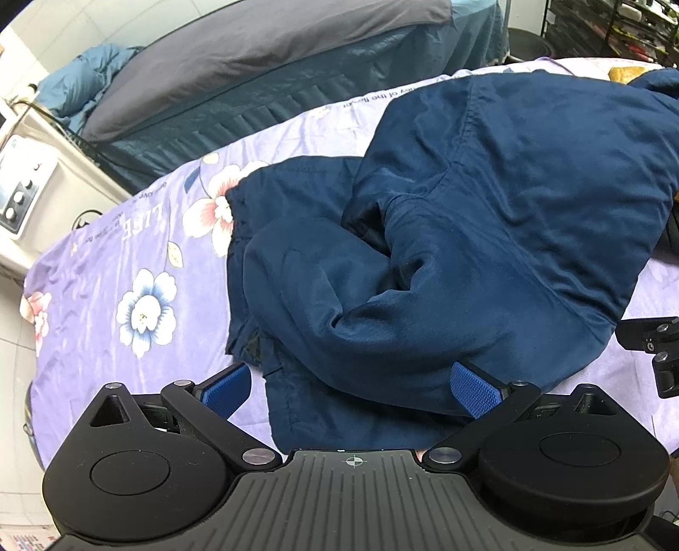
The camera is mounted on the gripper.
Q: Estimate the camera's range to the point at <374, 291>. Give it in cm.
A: Around 20.3 cm.
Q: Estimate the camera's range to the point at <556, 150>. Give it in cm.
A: Around 22.9 cm.
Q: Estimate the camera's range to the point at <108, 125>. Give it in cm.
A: Around 80.0 cm.
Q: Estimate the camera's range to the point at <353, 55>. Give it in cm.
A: Around 67.6 cm.
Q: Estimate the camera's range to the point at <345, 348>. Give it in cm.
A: Around 15.3 cm.
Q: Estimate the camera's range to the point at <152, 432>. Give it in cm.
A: Around 6.2 cm.
